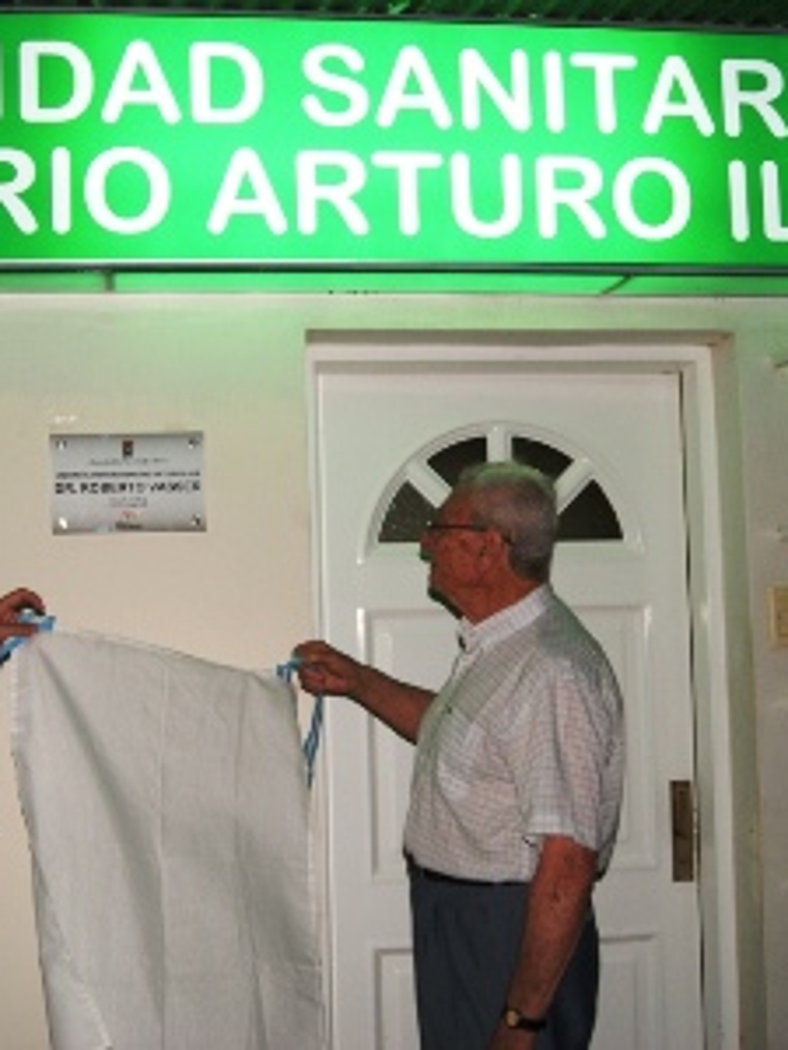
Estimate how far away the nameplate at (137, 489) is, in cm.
287.0
